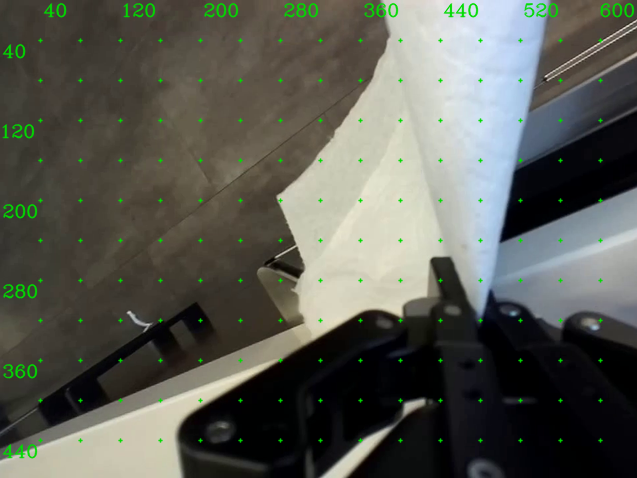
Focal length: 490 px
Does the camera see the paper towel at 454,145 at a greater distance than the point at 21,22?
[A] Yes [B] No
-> B
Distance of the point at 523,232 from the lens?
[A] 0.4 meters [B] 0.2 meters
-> B
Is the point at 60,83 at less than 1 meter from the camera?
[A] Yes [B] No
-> B
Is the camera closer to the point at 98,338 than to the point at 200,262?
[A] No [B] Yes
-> A
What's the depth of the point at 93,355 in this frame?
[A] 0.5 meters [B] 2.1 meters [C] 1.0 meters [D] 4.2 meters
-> B
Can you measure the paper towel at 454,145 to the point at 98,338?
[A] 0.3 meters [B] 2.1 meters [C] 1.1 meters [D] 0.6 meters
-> B
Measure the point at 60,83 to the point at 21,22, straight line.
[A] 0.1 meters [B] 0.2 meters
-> B
